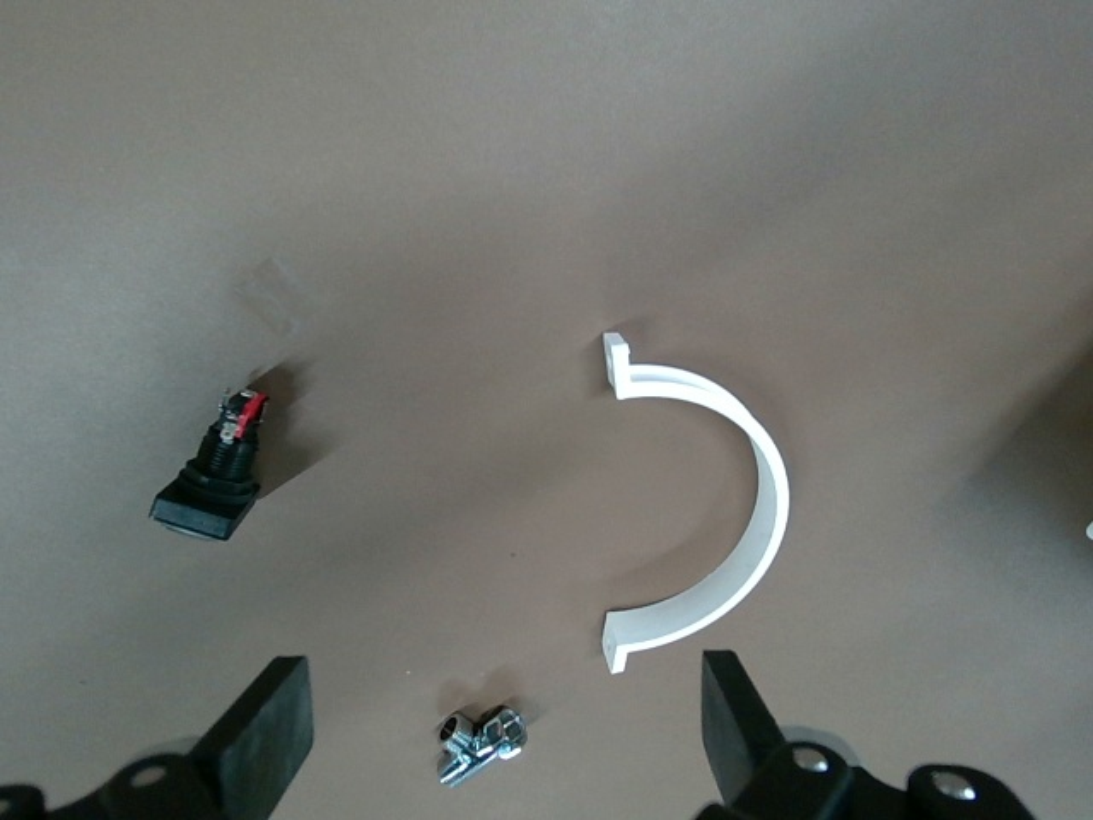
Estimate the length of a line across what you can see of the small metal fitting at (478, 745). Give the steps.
Actual size ≈ 3.0 cm
Endpoints: (464, 715), (487, 762)
Size in pixels = √((487 - 464)² + (762 - 715)²) = 52 px
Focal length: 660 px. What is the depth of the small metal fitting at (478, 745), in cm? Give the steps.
Depth = focal length · actual size / size in pixels = 660 · 3.0 / 52 = 38.1 cm
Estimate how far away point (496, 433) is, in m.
0.32
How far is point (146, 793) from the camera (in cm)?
9.9
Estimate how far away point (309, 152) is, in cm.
26.5
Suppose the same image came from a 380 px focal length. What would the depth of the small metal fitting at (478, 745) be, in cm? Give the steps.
Depth = focal length · actual size / size in pixels = 380 · 3.0 / 52 = 21.9 cm
